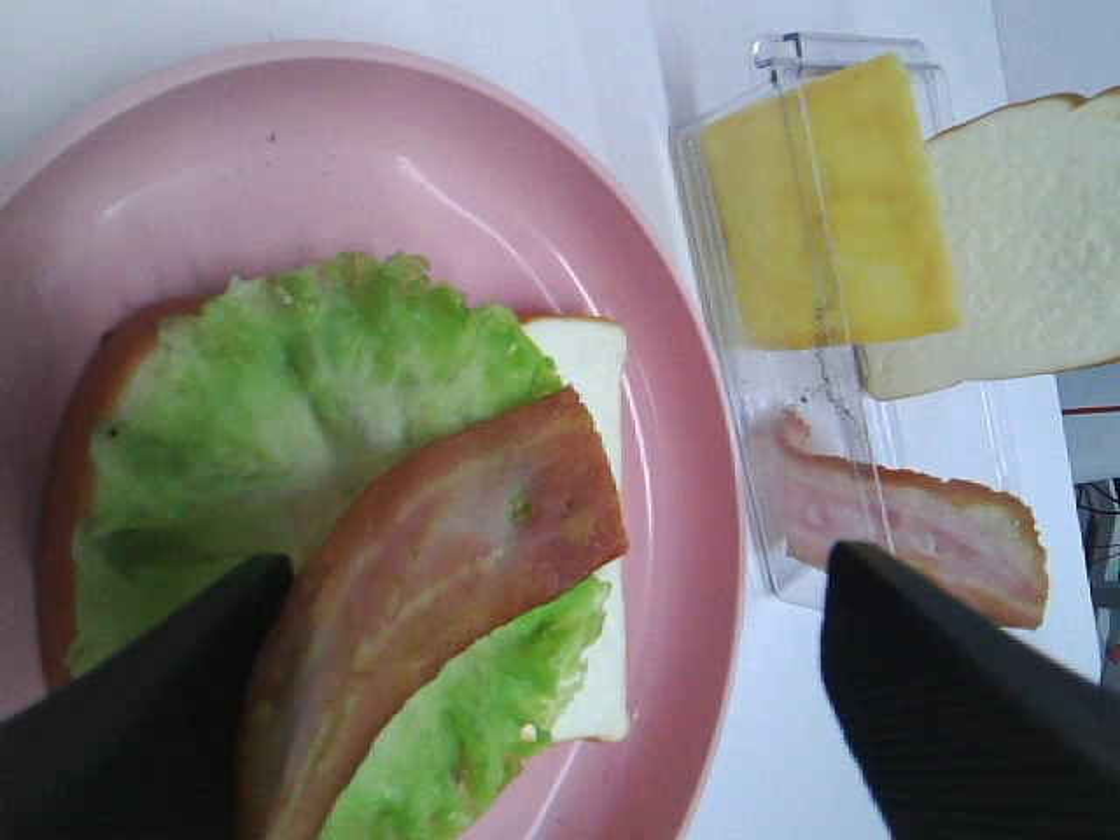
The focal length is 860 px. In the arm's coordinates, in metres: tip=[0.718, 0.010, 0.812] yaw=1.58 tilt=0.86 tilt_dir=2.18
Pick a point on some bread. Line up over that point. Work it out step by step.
Bread: at (1028, 174)
Spot straight below the gripper: (335, 565)
Gap right in the picture ~ 0.261 m
Gap up in the picture ~ 0.128 m
Picture right, in the arm's axes = (cos(yaw), sin(yaw)) = (cos(1.58), sin(1.58)) = (-0.009, 1.000)
Picture up, in the arm's axes = (-sin(yaw), cos(yaw)) = (-1.000, -0.009)
Move = gap right * picture right + gap up * picture up = 0.261 * (-0.009, 1.000) + 0.128 * (-1.000, -0.009) = (-0.130, 0.260) m
New position = tip + move = (0.718, 0.010) + (-0.130, 0.260) = (0.588, 0.270) m
Length of the move = sqrt((-0.130)**2 + 0.260**2) = 0.291 m
Lined up before moving (within 0.02 m)? 0.291 >= 0.02, so no
